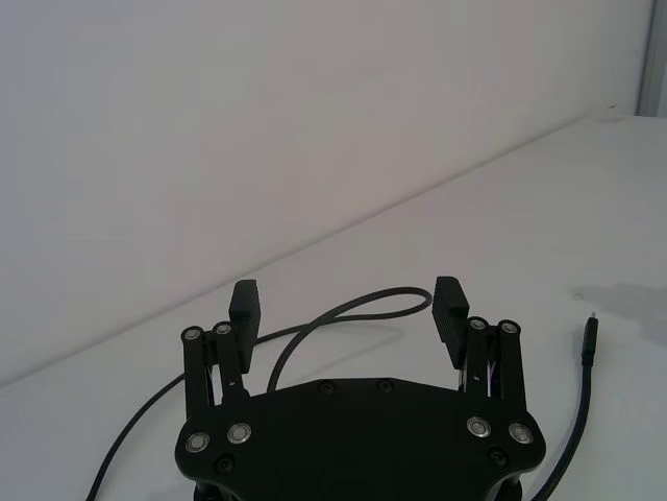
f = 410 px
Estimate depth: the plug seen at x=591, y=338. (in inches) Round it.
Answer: 11in
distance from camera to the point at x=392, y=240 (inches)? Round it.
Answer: 19in
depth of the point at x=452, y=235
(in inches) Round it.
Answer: 18in
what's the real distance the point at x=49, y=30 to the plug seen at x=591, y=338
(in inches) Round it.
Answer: 18in
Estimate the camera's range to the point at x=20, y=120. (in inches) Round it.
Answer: 13in
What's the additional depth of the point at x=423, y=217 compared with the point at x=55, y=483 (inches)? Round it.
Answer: 9in
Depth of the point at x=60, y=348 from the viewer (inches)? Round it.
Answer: 16in
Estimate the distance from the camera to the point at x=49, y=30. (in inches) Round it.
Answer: 12in
